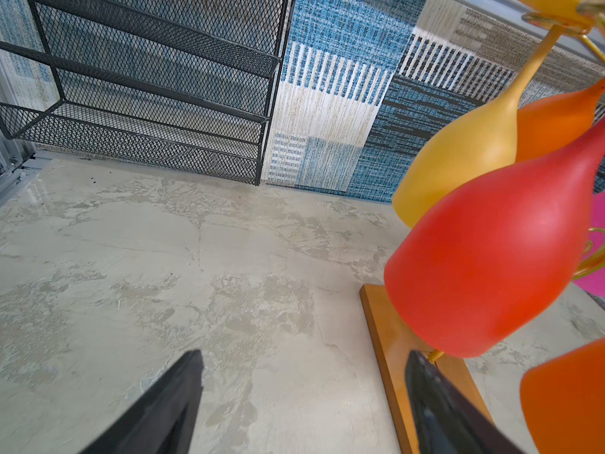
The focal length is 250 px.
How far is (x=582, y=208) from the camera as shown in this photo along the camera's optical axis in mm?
117

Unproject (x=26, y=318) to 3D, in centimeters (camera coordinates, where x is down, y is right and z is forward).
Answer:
(8.9, -28.6, 26.5)

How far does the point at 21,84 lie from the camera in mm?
397

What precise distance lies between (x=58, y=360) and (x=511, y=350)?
23.48 inches

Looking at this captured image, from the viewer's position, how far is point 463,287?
5.42 inches

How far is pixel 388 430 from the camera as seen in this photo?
28.6cm

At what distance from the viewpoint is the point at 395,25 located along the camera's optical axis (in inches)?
16.67

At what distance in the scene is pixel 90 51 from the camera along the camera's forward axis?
371 millimetres

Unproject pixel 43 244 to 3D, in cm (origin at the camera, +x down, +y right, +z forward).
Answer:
(2.1, -33.0, 32.3)

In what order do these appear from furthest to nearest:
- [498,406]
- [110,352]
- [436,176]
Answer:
[498,406]
[110,352]
[436,176]

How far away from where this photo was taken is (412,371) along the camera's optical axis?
94mm

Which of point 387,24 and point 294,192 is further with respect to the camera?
point 294,192

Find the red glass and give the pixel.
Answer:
(495, 252)

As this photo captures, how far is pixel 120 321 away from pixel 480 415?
337mm

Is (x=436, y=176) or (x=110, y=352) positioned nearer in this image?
(x=436, y=176)

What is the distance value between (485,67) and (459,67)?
0.185 feet

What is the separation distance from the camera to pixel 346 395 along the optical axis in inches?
11.79

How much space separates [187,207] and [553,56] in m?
0.75
